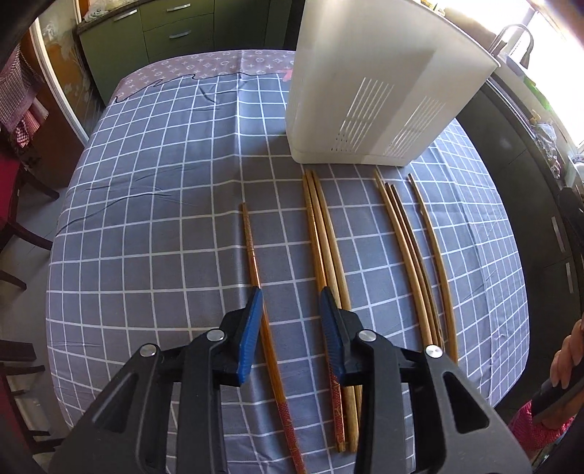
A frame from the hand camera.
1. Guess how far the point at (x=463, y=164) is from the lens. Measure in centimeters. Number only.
24.7
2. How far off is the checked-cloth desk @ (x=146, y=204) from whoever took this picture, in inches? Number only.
6.2
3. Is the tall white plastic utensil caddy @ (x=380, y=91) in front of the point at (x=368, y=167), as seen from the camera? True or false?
True.
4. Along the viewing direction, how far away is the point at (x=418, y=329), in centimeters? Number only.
15.4
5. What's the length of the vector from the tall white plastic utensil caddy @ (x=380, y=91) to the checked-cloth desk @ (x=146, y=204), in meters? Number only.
0.194
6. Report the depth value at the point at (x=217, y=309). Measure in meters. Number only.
0.140
